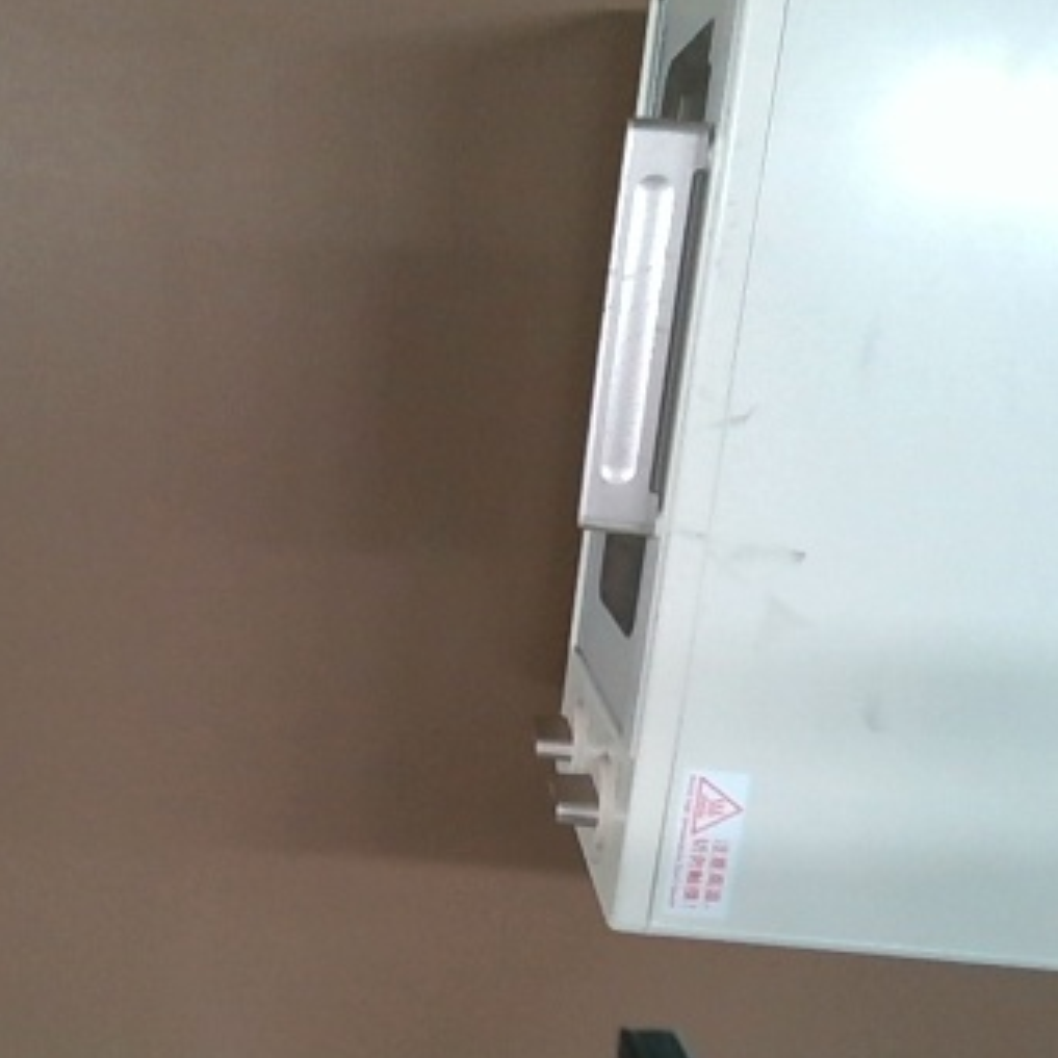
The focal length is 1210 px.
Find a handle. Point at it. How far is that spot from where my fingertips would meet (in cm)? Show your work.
Where the fingertips would meet: pixel (285, 1029), depth: about 15.5 cm
Handle: pixel (663, 148), depth: about 38.2 cm
Forward = object depth - fingertip depth = 38.2 - 15.5 = 22.7 cm
Right of the fingertips: about 10.6 cm
Down from the fingertips: about -20.3 cm
Total distance = sqrt(forward^2 + right^2 + down^2) = sqrt(22.7^2 + 10.6^2 + (-20.3)^2) = 32.2 cm
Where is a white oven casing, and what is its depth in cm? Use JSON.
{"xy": [1003, 316], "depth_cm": 37.3}
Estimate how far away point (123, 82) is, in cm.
55.3
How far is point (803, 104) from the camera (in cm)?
36.1
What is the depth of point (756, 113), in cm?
36.3
